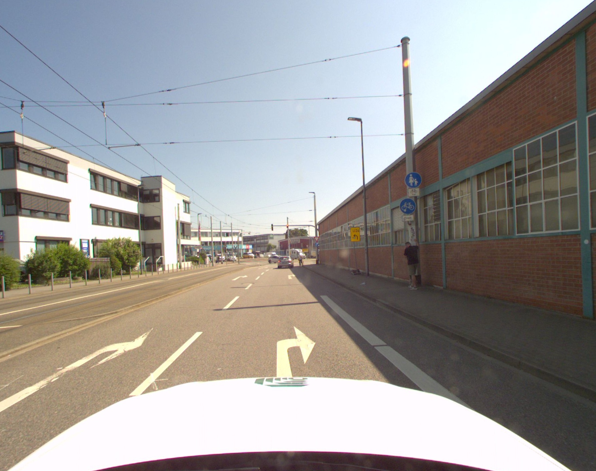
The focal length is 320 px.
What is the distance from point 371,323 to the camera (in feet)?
23.4

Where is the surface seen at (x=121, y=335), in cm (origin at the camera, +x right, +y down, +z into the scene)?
(-363, 202, 632)

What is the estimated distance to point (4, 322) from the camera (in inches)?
296

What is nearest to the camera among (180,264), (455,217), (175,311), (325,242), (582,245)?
(582,245)

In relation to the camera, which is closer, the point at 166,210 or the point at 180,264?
the point at 166,210

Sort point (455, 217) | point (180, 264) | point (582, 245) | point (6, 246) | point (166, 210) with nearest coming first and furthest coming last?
point (582, 245) < point (455, 217) < point (6, 246) < point (166, 210) < point (180, 264)

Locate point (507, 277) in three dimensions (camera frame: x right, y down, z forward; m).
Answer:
(4.99, 1.01, 8.12)

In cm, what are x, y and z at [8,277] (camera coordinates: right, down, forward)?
(-1484, 210, 1556)

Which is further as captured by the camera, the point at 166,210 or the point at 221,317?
the point at 166,210

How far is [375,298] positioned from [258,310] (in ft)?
12.6

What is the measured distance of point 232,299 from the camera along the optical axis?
37.3 ft

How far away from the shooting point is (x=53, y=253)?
63.3 feet

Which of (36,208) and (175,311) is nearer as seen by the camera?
(175,311)

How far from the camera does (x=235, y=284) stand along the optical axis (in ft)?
59.8

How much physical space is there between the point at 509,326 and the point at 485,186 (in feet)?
14.7

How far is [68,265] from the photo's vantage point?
22.8 meters

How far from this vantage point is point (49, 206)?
2567 centimetres

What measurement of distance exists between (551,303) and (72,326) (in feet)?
33.8

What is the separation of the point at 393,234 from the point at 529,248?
344 inches

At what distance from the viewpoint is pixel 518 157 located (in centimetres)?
787

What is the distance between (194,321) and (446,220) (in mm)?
8583

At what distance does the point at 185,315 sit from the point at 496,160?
29.0 feet

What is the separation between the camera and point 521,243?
767 cm
